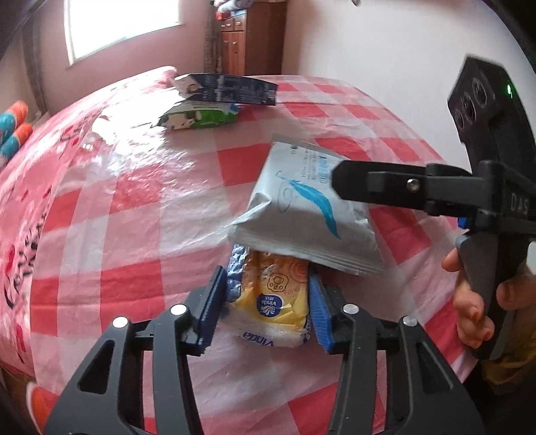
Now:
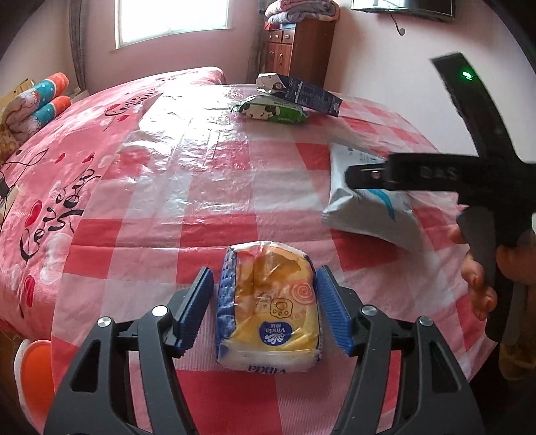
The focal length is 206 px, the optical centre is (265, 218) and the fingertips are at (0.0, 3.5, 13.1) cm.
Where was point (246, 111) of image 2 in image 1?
[166, 124]
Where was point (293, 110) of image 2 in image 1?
[216, 111]
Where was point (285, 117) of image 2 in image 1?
[208, 121]
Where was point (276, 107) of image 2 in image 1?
[196, 111]
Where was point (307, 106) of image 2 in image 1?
[234, 102]
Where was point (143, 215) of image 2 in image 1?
[72, 271]
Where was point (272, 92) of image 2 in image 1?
[187, 96]
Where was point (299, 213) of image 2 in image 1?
[208, 252]
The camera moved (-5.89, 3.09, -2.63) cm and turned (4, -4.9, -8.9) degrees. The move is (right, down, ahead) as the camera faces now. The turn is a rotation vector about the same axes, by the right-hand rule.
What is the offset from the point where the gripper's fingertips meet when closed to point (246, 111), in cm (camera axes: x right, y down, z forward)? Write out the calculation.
Same point in image 1: (166, 124)
Lens distortion: too large to triangulate
Depth ~ 25.8 cm
Right of the camera ~ -2.6 cm
Down from the camera ~ -14.9 cm
From the fingertips = (right, down, depth) - fingertips = (-2.6, -14.9, 25.8) - (0.0, 3.5, 13.1) = (-2.6, -18.4, 12.7) cm
Between the fingers? no
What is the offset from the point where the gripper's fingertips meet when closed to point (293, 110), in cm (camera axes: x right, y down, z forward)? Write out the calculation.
Same point in image 1: (216, 111)
Lens distortion: too large to triangulate
Depth ~ 25.2 cm
Right of the camera ~ 4.0 cm
Down from the camera ~ -14.7 cm
From the fingertips = (right, down, depth) - fingertips = (4.0, -14.7, 25.2) - (0.0, 3.5, 13.1) = (4.0, -18.2, 12.1) cm
Between the fingers? no
